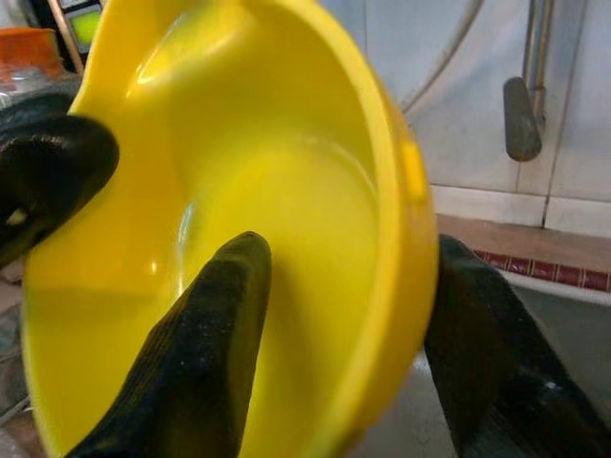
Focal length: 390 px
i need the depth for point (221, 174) 5.4 inches.
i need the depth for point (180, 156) 5.3 inches.
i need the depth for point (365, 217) 3.9 inches.
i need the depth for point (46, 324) 4.8 inches.
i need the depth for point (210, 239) 5.5 inches.
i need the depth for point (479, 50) 13.9 inches.
